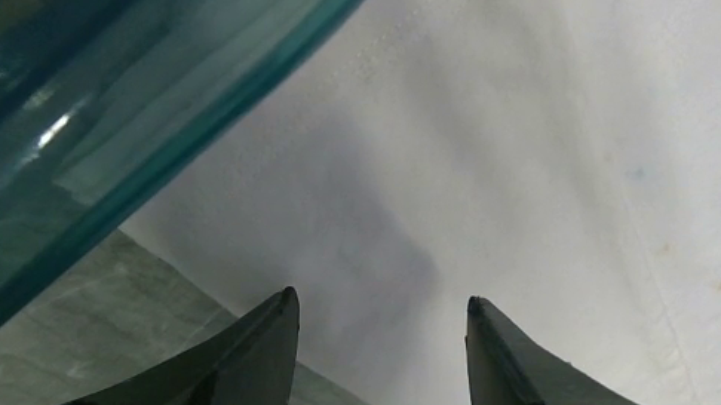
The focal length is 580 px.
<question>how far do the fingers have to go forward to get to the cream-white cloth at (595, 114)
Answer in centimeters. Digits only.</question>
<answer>6.3</answer>
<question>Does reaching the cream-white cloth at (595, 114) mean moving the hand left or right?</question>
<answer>right</answer>
